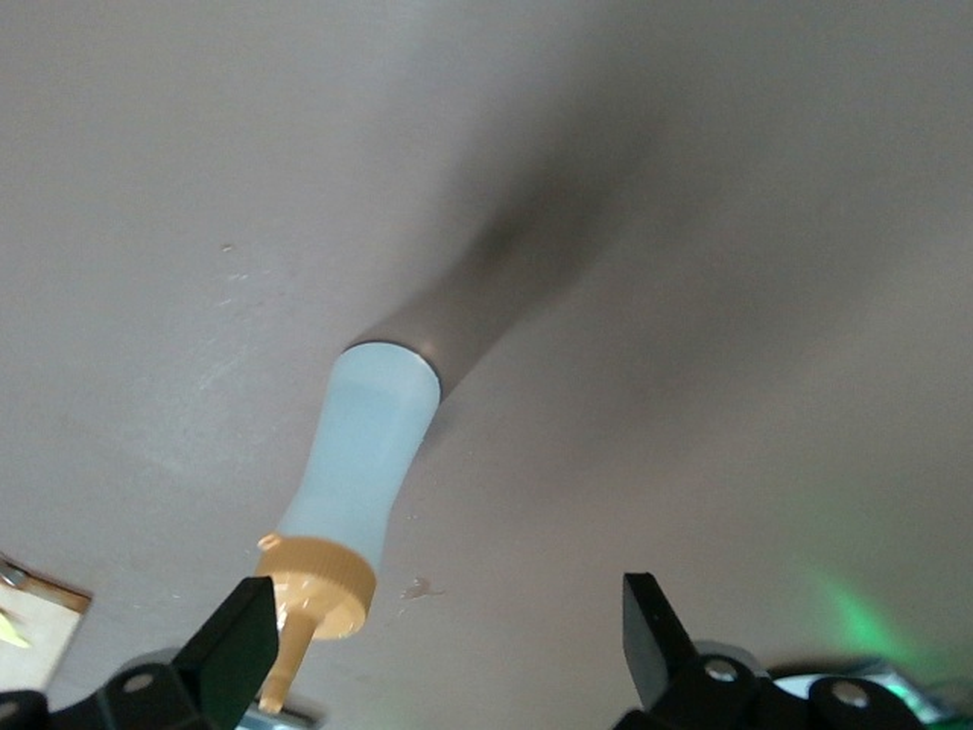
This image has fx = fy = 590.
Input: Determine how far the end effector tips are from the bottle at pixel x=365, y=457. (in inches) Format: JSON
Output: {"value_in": 6.0}
